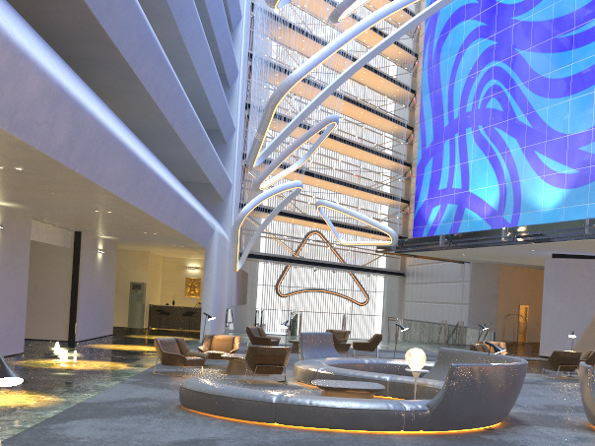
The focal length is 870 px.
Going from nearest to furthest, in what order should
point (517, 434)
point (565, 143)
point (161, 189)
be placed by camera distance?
point (517, 434) → point (161, 189) → point (565, 143)

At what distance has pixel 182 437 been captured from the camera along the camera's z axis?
34.0ft

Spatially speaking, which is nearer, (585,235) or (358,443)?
(358,443)

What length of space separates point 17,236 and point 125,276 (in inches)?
749

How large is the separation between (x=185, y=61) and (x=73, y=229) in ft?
21.6

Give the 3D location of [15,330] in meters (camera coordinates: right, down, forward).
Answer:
(-6.76, 2.58, 21.07)

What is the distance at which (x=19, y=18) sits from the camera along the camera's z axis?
10698 mm

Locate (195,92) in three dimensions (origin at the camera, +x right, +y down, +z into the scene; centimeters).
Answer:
(-377, -483, 3316)

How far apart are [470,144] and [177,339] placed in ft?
73.3

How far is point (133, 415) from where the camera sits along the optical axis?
1195 centimetres

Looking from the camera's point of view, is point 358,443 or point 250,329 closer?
point 358,443

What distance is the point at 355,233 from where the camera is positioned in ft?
191

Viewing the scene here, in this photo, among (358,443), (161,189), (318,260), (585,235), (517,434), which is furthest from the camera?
(318,260)

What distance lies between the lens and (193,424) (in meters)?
11.4

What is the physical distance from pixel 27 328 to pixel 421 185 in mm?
21367

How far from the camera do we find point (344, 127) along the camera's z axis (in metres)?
54.3

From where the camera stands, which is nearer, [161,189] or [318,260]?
[161,189]

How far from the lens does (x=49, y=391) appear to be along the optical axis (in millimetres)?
14327

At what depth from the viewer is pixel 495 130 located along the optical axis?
1415 inches

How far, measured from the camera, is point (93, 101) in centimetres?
1365

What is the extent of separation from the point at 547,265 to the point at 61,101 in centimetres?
2670

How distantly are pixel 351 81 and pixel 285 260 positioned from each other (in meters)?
13.0

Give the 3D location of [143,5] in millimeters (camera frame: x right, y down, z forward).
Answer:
(-4026, -5674, 23638)
